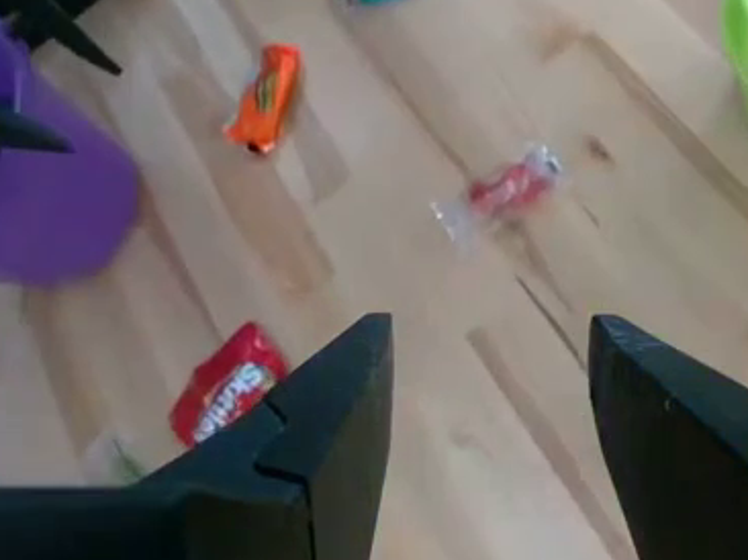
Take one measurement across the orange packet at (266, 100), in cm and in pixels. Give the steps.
True span ≈ 7.7 cm
Endpoints: (245, 145), (293, 48)
Span in pixels = sqrt((293 - 245)^2 + (145 - 48)^2) = 108 px
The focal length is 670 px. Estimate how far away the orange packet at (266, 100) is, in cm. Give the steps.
Distance = focal length * true span / span in pixels = 670 * 7.7 / 108 = 47.8 cm
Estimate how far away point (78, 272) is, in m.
0.463
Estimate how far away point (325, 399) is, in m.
0.076
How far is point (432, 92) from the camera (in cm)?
43.6
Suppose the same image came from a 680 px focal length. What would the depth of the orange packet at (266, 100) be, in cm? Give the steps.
Distance = focal length * true span / span in pixels = 680 * 7.7 / 108 = 48.5 cm
